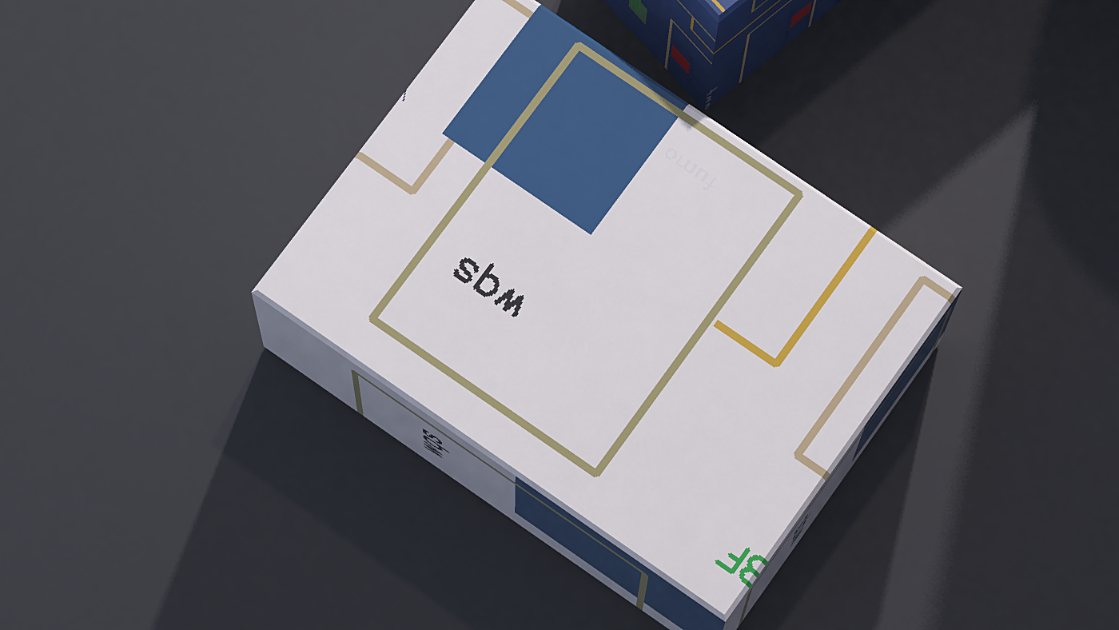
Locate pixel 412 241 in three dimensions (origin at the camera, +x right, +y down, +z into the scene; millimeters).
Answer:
(-26, -13, 668)

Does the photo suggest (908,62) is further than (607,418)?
Yes

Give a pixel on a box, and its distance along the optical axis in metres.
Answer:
(603, 313), 0.665 metres

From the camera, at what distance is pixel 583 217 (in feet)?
2.197

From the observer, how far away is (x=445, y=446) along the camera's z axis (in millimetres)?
673

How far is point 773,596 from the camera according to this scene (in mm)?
689

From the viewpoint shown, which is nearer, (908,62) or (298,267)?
(298,267)

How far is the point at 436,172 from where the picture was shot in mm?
671

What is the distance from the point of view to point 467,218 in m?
0.669

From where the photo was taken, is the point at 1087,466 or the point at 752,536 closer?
the point at 752,536

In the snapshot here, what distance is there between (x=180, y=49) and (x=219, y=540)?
0.096 m

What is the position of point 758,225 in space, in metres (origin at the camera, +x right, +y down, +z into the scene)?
(0.035, -0.016, 0.670)

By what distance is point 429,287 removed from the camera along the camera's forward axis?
666mm

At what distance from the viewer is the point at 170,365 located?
699 millimetres

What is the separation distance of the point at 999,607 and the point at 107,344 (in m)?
0.171

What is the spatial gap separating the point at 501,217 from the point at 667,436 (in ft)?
0.162

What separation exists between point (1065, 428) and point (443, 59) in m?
0.134

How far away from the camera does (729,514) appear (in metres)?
0.655
